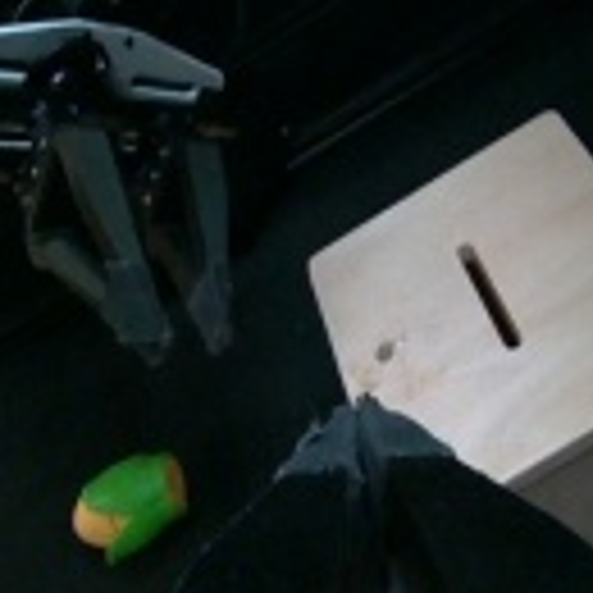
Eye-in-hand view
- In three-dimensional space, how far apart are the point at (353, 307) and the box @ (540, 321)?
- 0.094 metres
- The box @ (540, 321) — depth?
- 0.320 metres
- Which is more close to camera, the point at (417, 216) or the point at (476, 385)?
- The point at (476, 385)
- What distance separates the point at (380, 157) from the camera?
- 0.619 metres
